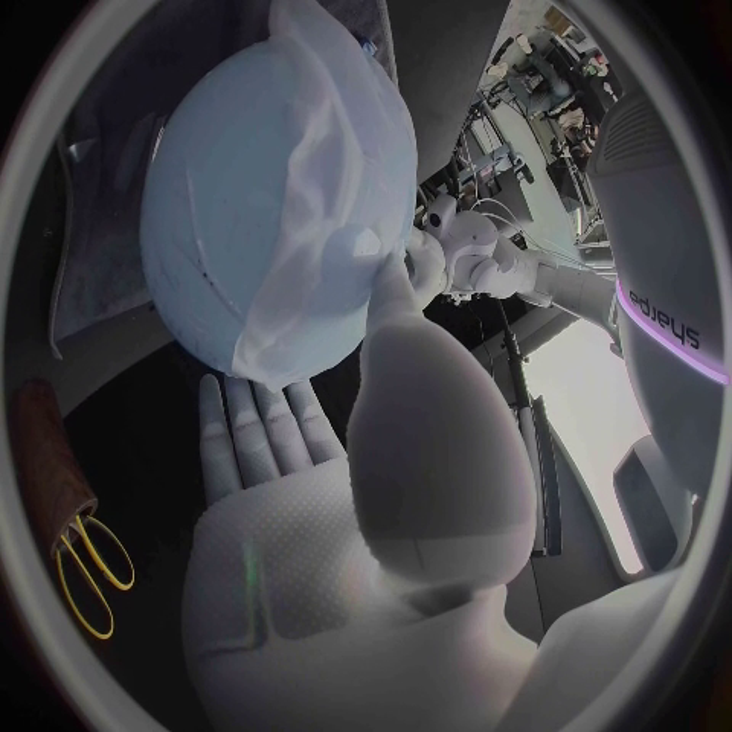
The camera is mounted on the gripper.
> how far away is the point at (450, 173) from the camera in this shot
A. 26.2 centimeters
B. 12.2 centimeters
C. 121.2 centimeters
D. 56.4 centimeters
D
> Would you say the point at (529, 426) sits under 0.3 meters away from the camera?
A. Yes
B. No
B
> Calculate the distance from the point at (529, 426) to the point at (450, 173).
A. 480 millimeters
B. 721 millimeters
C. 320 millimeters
B
